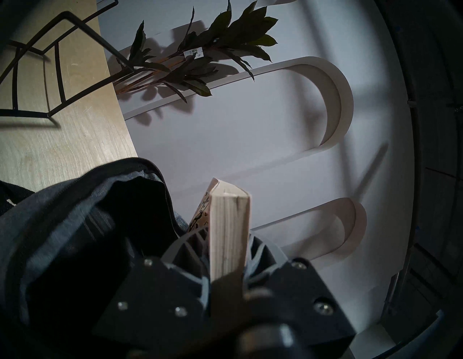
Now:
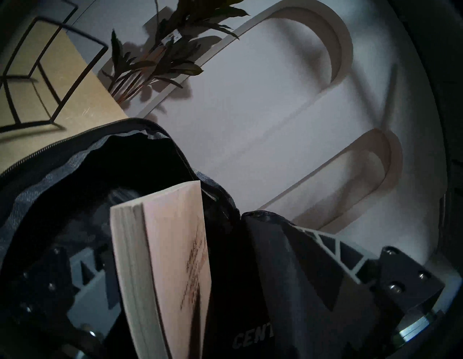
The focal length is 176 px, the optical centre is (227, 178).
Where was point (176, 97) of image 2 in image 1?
[177, 108]
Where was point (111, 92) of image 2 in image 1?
[116, 79]
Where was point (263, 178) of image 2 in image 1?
hidden
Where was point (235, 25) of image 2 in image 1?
[254, 65]
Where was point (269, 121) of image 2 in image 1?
[255, 161]
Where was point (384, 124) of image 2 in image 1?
[357, 196]
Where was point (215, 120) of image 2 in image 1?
[206, 143]
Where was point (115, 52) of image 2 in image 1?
[135, 44]
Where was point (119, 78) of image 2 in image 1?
[130, 69]
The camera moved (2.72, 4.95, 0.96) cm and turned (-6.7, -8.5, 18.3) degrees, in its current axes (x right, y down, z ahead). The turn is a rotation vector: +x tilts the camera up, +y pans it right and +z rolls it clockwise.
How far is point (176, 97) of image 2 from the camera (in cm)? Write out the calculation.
Match in image 1: (177, 108)
Lens distortion: small
With the camera's turn undone = (177, 108) rotated by (6.7, 8.5, -18.3) degrees = (180, 102)
Disparity in y = 102 - 97 = 5 px, too small to triangulate
Estimated depth: about 148.5 cm
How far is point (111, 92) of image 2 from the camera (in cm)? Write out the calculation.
Match in image 1: (116, 79)
Lens distortion: too large to triangulate
Estimated depth: about 116.8 cm
